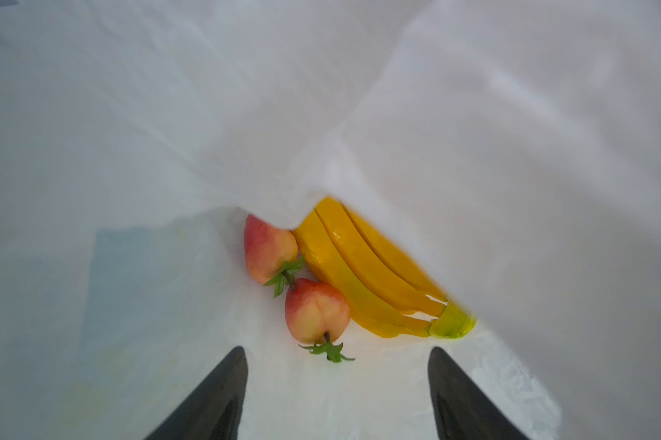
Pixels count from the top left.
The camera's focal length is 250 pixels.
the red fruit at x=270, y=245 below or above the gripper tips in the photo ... above
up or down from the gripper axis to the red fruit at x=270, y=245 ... down
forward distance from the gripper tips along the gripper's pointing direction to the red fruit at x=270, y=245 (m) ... 0.15
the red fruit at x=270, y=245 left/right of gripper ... left
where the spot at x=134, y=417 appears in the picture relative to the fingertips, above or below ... below
